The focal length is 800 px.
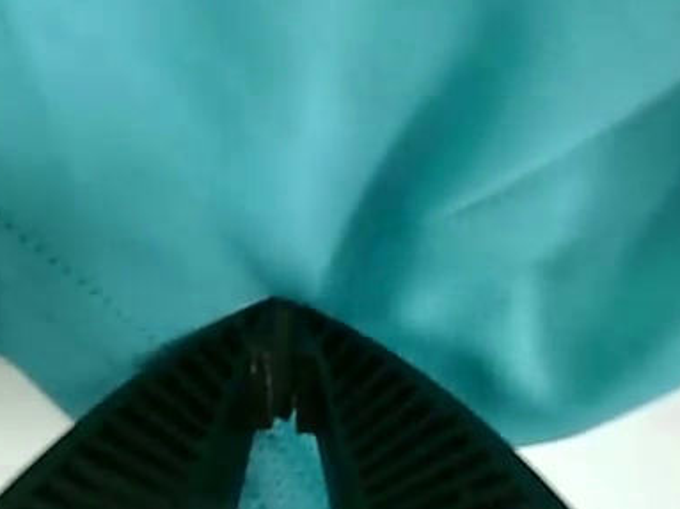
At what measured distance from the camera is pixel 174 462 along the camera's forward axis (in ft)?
0.31

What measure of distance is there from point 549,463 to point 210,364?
0.06 m

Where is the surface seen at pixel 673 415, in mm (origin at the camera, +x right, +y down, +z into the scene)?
(51, 25, 127)

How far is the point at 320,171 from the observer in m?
0.11

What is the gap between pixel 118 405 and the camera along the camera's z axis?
0.10 metres

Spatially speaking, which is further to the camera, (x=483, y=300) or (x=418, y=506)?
(x=483, y=300)

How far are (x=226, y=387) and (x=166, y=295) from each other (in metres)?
0.02

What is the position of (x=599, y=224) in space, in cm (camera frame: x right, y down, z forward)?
(3.8, -0.4, 11.8)

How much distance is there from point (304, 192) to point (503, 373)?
1.66 inches

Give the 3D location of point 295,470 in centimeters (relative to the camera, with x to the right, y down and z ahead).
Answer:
(-0.7, 3.4, 12.8)

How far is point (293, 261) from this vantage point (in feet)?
0.40

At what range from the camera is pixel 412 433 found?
0.325 feet

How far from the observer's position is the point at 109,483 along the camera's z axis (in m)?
0.09

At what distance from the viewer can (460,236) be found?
0.12 metres

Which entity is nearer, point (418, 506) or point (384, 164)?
point (418, 506)

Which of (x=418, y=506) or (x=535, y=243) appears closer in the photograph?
(x=418, y=506)

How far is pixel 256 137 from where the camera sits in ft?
0.36

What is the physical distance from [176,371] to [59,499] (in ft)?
0.08

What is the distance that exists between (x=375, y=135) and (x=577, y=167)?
2.9 centimetres

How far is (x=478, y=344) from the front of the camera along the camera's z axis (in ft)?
0.41
